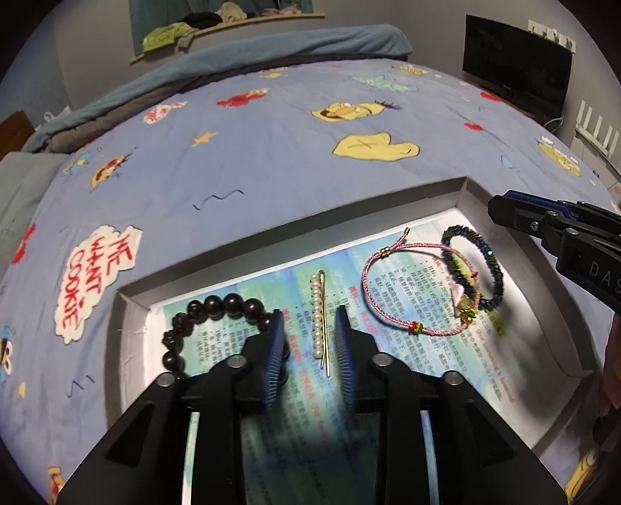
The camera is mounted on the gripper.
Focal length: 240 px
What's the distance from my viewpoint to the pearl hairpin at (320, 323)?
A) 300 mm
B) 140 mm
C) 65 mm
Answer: B) 140 mm
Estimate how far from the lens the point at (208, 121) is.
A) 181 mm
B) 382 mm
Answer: B) 382 mm
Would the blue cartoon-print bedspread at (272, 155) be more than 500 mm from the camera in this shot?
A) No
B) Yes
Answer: A) No
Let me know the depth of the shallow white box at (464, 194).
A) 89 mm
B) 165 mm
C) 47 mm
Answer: B) 165 mm
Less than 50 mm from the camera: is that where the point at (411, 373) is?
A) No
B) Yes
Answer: A) No
